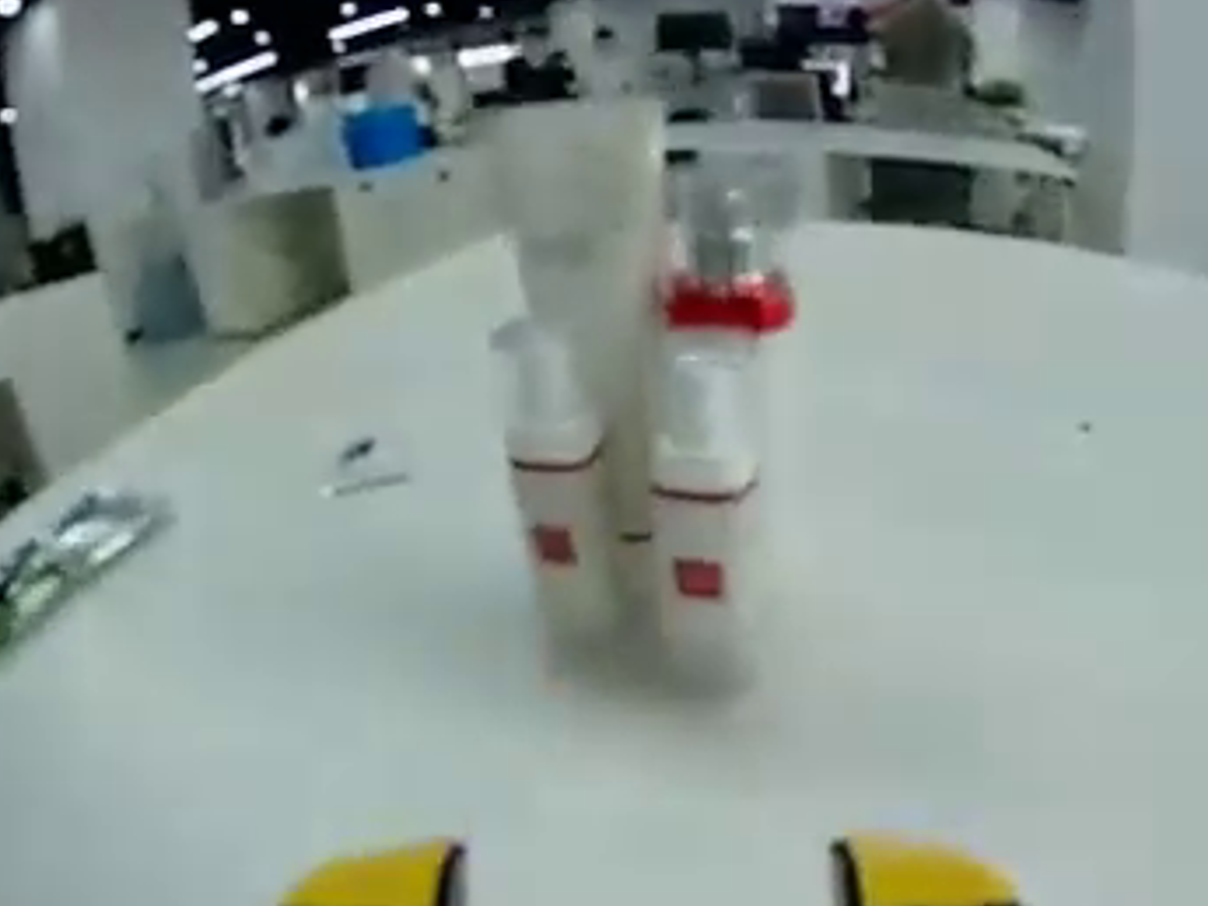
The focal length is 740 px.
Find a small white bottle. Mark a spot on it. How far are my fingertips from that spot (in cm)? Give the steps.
Where the fingertips would meet: at (709, 820), depth ≈ 12.8 cm
Small white bottle: at (558, 442), depth ≈ 21.8 cm
Ahead = object depth - fingertip depth = 21.8 - 12.8 = 9.0 cm
Right of the fingertips ≈ -3.8 cm
Down from the fingertips ≈ -7.9 cm
Distance = √(ahead² + right² + down²) = √(9.0² + (-3.8)² + (-7.9)²) = 12.6 cm
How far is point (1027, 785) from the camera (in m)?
0.20
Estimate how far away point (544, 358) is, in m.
0.21
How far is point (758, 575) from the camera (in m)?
0.23
